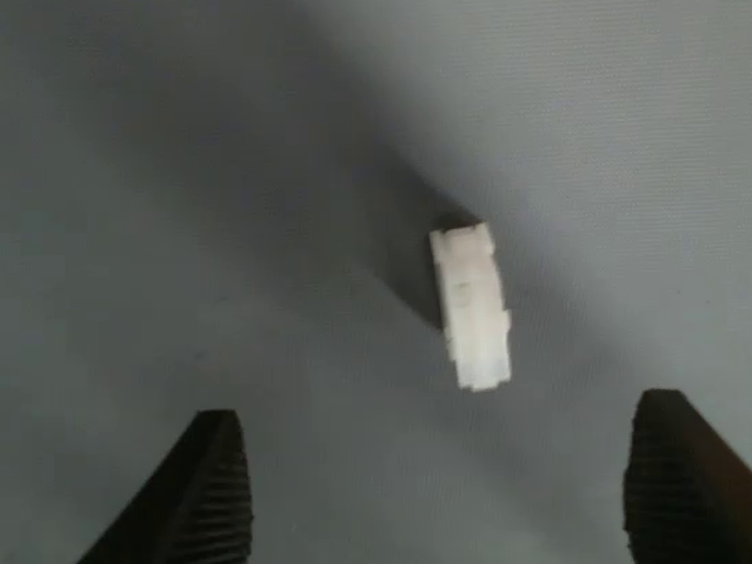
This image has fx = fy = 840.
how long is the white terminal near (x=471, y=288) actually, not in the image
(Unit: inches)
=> approximately 1.3 in
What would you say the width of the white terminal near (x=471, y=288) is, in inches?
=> approximately 0.5 in
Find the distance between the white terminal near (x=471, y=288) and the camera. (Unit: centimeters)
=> approximately 16.6 cm
